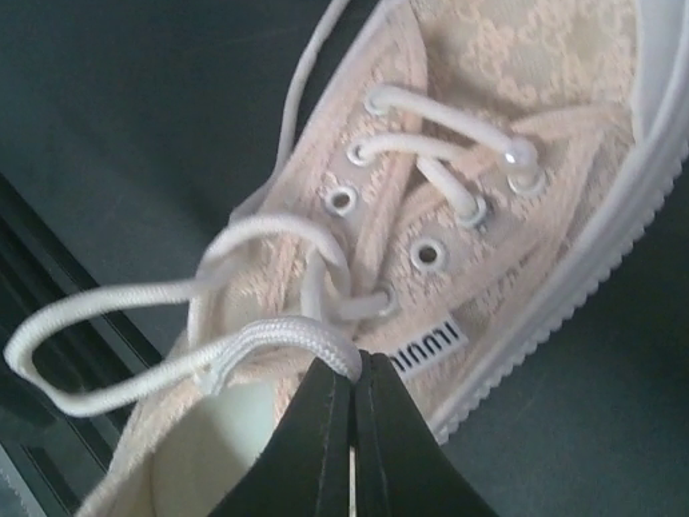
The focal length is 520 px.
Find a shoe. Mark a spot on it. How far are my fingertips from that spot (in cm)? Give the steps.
Where the fingertips would meet: pixel (351, 380), depth ~ 9.6 cm
Shoe: pixel (497, 136), depth ~ 12.6 cm
Forward = object depth - fingertip depth = 12.6 - 9.6 = 3.0 cm
Right of the fingertips ~ 3.6 cm
Down from the fingertips ~ -4.8 cm
Straight-line distance = sqrt(forward**2 + right**2 + down**2) = sqrt(3.0**2 + 3.6**2 + (-4.8)**2) = 6.7 cm
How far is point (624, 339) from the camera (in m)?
0.156
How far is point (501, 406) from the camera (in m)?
0.167
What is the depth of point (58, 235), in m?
0.258
